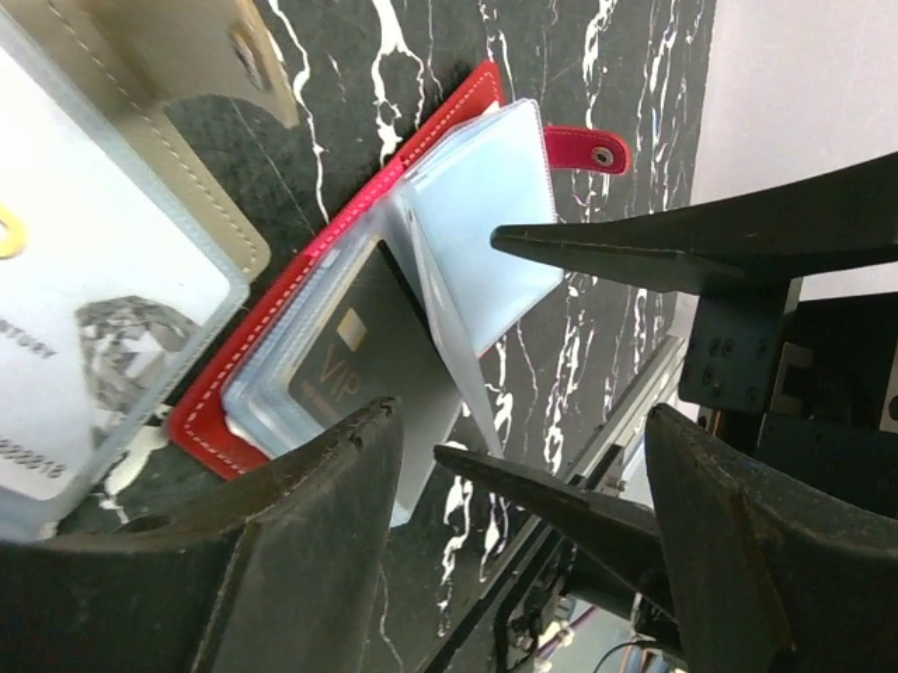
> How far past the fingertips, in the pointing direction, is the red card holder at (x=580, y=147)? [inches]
About 5.4 in, forward only.
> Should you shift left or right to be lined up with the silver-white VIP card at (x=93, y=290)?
Pretty sure it's left.
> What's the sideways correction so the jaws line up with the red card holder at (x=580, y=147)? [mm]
22 mm to the right, more or less.
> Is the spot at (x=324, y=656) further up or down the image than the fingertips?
The spot at (x=324, y=656) is further down in the image.
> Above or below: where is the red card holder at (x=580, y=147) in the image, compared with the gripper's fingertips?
In the image, the red card holder at (x=580, y=147) is above the gripper's fingertips.
